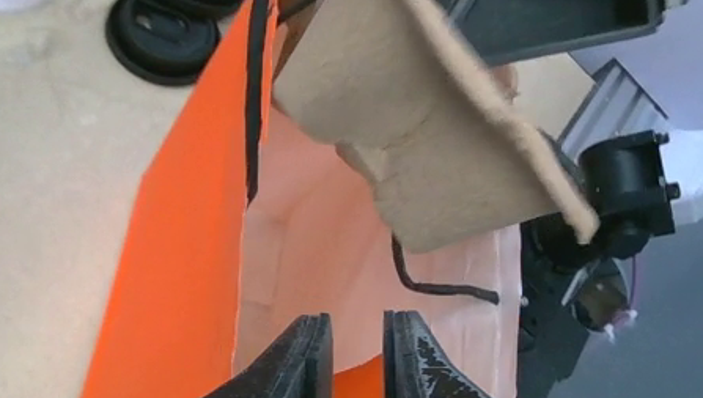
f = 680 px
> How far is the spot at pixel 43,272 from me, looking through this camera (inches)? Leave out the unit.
17.2
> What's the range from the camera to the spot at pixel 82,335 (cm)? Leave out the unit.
43.2
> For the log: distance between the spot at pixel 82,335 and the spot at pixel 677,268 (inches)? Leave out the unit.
23.2
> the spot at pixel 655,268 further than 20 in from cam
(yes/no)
Yes
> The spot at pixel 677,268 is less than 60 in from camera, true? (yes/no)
Yes
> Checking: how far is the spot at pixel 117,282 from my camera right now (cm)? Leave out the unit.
43.8
